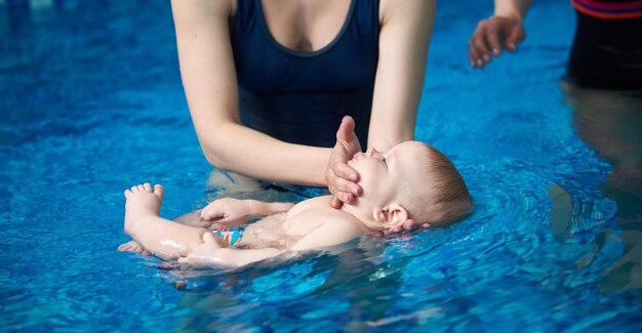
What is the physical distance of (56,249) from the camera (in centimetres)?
249

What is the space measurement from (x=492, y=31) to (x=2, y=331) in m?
1.88

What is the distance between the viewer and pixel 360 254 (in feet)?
7.30

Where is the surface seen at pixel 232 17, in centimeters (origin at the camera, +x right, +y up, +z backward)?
(-28, 48, -262)

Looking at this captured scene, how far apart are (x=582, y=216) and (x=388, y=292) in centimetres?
71

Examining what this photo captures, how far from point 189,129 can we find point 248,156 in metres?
1.72

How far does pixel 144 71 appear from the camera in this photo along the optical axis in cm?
512

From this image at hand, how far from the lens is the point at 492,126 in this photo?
3836 millimetres

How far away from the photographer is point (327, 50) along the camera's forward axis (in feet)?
8.82

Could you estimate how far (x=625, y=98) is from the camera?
3.25m

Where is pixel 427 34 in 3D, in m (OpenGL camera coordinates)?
(0.35, 0.44, -2.69)

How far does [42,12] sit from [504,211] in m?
4.97

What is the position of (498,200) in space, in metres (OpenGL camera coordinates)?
(0.57, -0.11, -2.62)

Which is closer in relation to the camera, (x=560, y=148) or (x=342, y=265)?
(x=342, y=265)

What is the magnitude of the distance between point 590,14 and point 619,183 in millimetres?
887

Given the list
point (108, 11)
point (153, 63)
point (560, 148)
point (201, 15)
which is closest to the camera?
point (201, 15)

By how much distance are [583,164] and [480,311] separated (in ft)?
3.86

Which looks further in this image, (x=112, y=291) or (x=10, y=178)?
(x=10, y=178)

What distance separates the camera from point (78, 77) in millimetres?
4934

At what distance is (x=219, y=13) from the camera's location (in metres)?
2.56

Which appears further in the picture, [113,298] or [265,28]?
[265,28]

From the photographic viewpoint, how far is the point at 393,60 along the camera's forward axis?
263 centimetres

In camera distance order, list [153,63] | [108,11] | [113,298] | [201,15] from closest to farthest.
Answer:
[113,298], [201,15], [153,63], [108,11]
